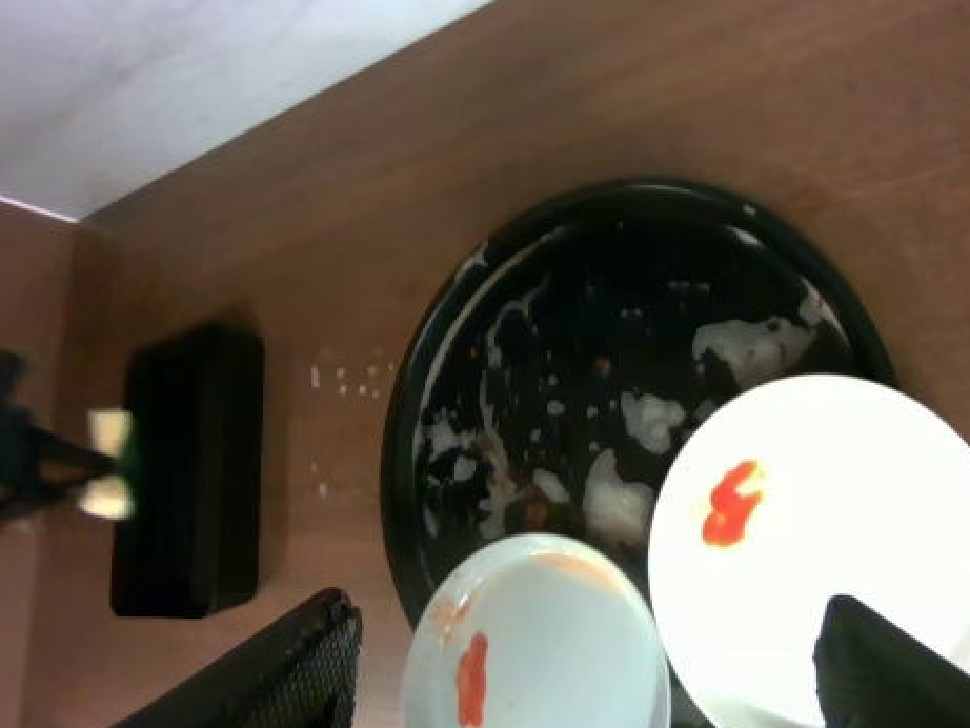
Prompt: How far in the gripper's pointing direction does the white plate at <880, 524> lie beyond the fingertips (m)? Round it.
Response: 0.20 m in the pointing direction.

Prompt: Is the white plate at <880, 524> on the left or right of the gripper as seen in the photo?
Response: Right, I think.

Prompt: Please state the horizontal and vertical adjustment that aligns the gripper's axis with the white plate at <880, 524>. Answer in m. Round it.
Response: Move the gripper 0.14 m right and 0.13 m down.

